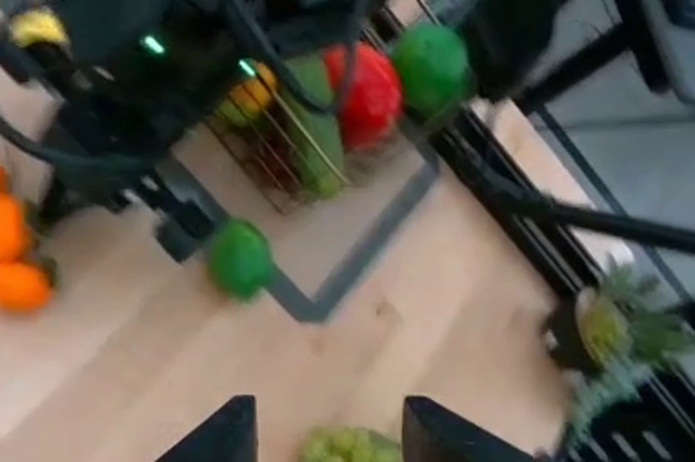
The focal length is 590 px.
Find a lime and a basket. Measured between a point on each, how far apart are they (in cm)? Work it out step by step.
Lime: pixel (241, 264), depth ≈ 47.1 cm
Basket: pixel (268, 140), depth ≈ 49.8 cm
Gap in the image plane ≈ 10.9 cm
Depth gap = 49.8 - 47.1 = 2.7 cm
Total distance = sqrt(gap in the image plane^2 + depth gap^2) = sqrt(10.9^2 + 2.7^2) = 11.2 cm
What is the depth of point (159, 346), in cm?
46.1
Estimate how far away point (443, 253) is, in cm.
63.9
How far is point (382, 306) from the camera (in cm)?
58.0
